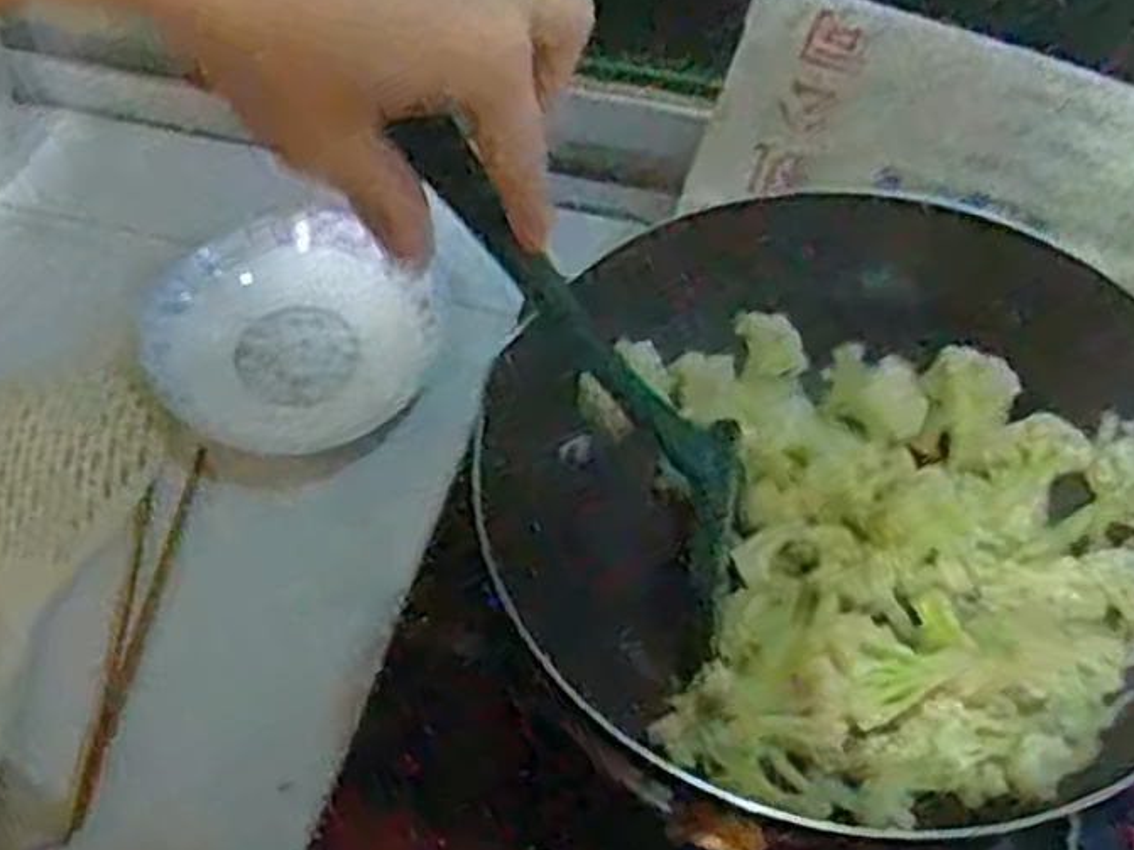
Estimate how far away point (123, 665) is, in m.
0.713
